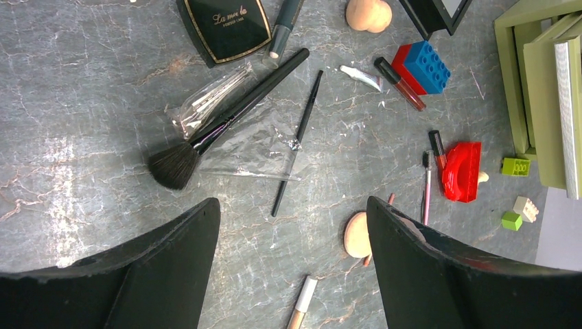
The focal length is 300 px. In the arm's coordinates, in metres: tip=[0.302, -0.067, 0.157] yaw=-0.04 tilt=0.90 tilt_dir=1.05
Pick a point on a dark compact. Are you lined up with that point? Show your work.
Dark compact: pixel (225, 23)
Spot straight below the gripper: (213, 170)
Error right in the image ~ 0.007 m
Error up in the image ~ 0.125 m
Image right, in the arm's axes = (cos(yaw), sin(yaw)) = (cos(-0.04), sin(-0.04)) = (0.999, -0.040)
Image up, in the arm's axes = (-sin(yaw), cos(yaw)) = (0.040, 0.999)
Move = error right * image right + error up * image up = 0.007 * (0.999, -0.040) + 0.125 * (0.040, 0.999) = (0.012, 0.125) m
Goal = tip + move = (0.302, -0.067) + (0.012, 0.125) = (0.314, 0.058) m
Length of the move = sqrt(0.012**2 + 0.125**2) = 0.126 m
Lined up (within 0.02 m)? 0.126 >= 0.02, so no
